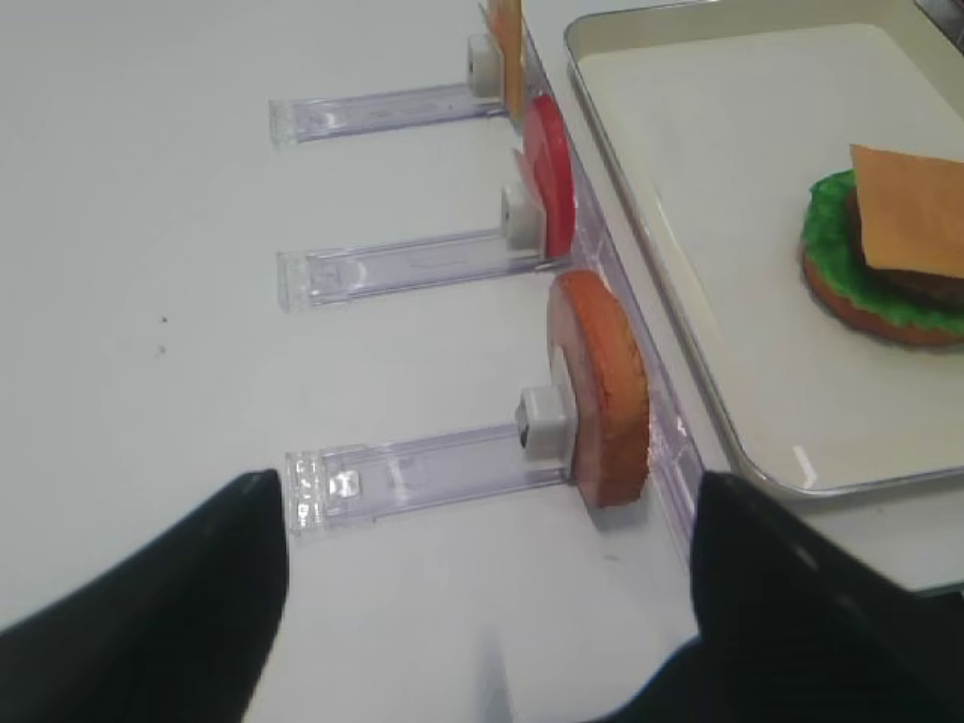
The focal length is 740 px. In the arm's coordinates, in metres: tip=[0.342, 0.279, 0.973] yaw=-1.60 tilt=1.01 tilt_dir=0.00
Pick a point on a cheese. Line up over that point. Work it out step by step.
Cheese: at (912, 195)
Spot straight below the gripper: (512, 715)
Error right in the image: about 0.209 m
Error up in the image: about 0.223 m
Image right, in the arm's axes = (cos(yaw), sin(yaw)) = (cos(-1.60), sin(-1.60)) = (-0.029, -1.000)
Image up, in the arm's axes = (-sin(yaw), cos(yaw)) = (1.000, -0.029)
Move = error right * image right + error up * image up = 0.209 * (-0.029, -1.000) + 0.223 * (1.000, -0.029) = (0.217, -0.215) m
Target = tip + move = (0.342, 0.279) + (0.217, -0.215) = (0.559, 0.064) m
Length of the move = sqrt(0.217^2 + (-0.215)^2) = 0.305 m
Lined up before moving (within 0.02 m)? 0.305 >= 0.02, so no
